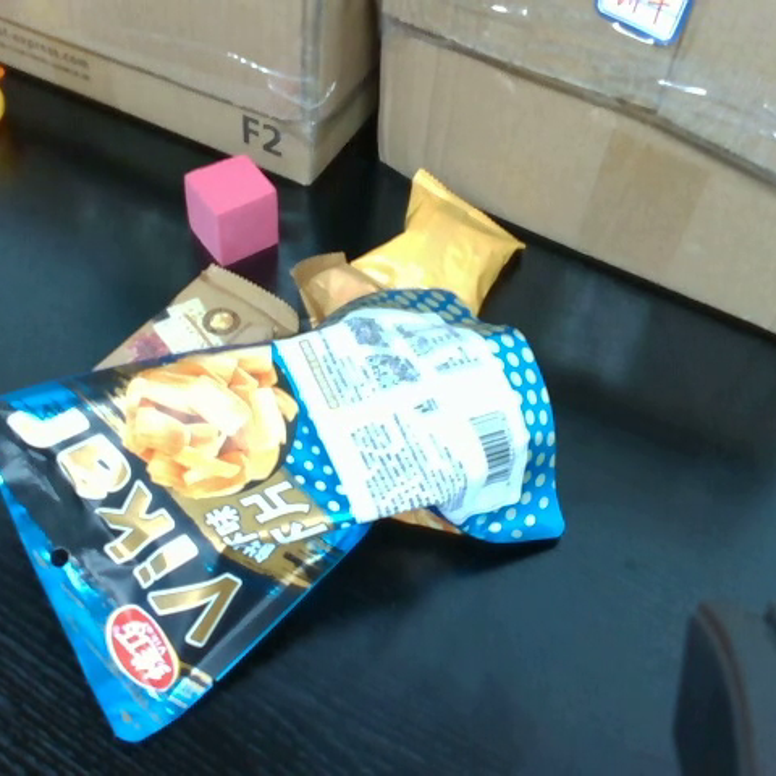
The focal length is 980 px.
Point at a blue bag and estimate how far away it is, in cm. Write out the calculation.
Location: (288, 484)
Edges: (41, 581), (528, 344)
Apparent size = sqrt((528 - 41)^2 + (581 - 344)^2) = 542 px
Physical size: about 23.1 cm
Depth = focal length * physical size / apparent size = 980 * 23.1 / 542 = 41.8 cm
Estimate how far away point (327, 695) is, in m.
0.397
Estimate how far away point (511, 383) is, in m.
0.433
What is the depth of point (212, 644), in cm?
39.3
